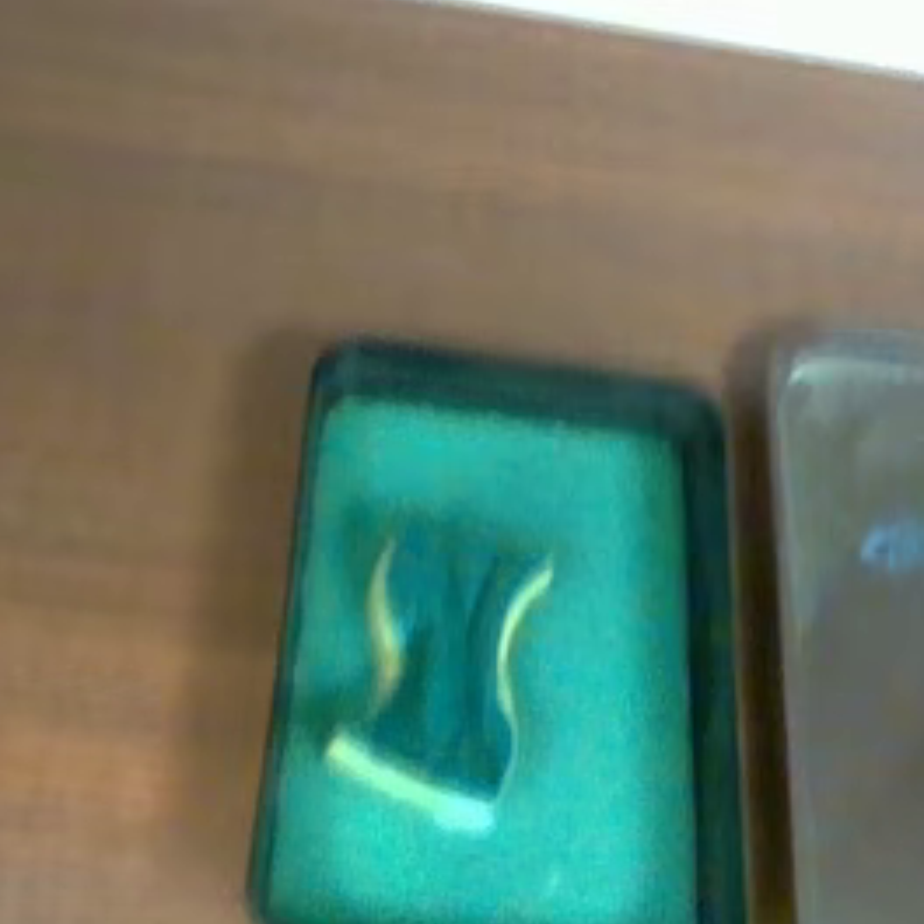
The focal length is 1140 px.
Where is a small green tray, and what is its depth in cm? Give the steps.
Position in the image: (551, 460)
Opposite edges: (283, 640), (731, 690)
Size in the image = sqrt((731 - 283)^2 + (690 - 640)^2) = 451 px
True size ≈ 18.9 cm
Depth = focal length * true size / size in the image = 1140 * 18.9 / 451 = 47.8 cm
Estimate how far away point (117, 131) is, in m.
0.589
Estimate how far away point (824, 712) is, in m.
0.497
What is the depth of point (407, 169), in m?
0.602
